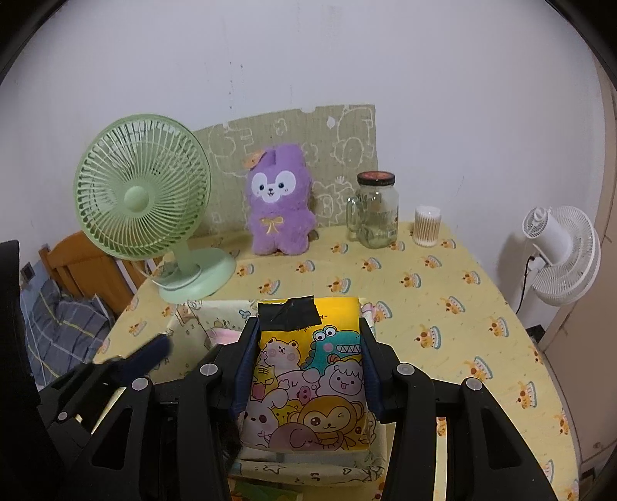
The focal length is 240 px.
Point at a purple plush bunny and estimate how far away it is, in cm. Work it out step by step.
Position in the image: (281, 220)
Opposite edges: (249, 202), (308, 197)
Size in the image = √((308 - 249)² + (202 - 197)²) = 59 px
Physical size ≈ 11.8 cm
Depth = focal length · physical size / size in the image = 240 · 11.8 / 59 = 48.0 cm
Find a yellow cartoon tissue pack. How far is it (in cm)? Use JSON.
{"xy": [307, 402], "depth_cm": 8.2}
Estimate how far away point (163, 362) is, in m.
0.179
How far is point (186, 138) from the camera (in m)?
0.255
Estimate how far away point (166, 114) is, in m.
0.403
